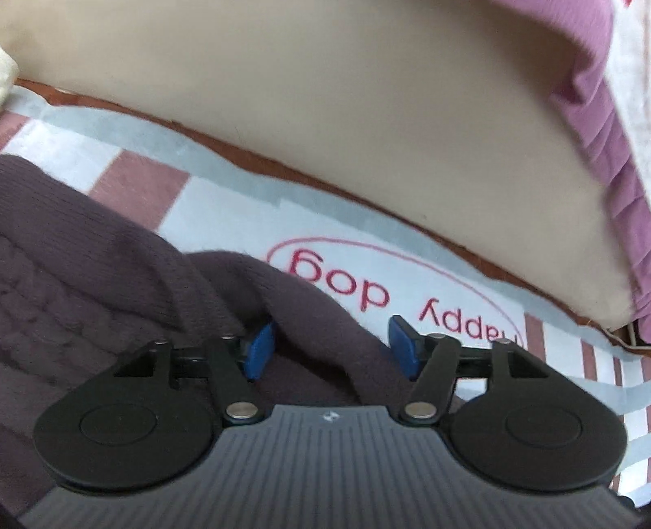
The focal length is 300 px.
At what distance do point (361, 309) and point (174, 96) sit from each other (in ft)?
0.84

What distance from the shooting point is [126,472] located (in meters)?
0.04

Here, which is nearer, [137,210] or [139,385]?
[139,385]

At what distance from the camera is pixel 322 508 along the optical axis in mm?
36

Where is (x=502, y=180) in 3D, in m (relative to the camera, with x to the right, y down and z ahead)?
(0.165, -0.073, 0.247)

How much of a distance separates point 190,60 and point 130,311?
20.8cm

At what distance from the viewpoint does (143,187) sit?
19.9 cm

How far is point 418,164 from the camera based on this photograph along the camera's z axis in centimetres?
25.3

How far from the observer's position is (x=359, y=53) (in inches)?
7.15

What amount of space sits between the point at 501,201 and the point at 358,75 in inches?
7.28

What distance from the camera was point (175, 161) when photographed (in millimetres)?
221

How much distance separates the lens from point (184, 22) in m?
0.17

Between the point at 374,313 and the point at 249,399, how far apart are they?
6.75 inches

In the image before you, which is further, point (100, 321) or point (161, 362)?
point (100, 321)

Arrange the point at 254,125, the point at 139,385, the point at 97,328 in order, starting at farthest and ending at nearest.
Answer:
the point at 254,125
the point at 97,328
the point at 139,385

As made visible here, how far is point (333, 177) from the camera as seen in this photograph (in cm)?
28.1

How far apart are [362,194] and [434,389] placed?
243 millimetres

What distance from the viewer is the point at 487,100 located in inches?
7.42

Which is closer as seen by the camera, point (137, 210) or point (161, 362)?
point (161, 362)

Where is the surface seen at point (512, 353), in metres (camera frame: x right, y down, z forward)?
(0.062, 0.033, 0.085)

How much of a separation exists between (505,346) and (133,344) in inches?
6.70

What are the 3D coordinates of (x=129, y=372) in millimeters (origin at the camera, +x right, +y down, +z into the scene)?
(-62, 36, 74)

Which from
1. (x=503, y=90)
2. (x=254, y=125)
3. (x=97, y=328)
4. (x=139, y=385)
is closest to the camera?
(x=139, y=385)
